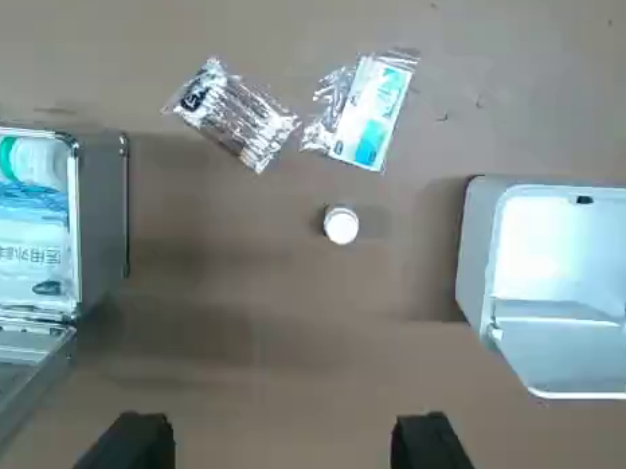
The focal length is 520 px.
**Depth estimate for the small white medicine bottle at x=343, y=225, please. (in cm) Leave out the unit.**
49.2

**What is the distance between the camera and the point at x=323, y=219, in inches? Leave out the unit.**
21.3

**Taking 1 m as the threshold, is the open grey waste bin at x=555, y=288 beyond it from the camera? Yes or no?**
No

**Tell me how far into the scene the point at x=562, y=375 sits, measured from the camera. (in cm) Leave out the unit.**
38.2

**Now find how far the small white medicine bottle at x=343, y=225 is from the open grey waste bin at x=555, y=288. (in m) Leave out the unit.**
0.244

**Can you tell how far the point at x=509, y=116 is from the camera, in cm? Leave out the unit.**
51.6

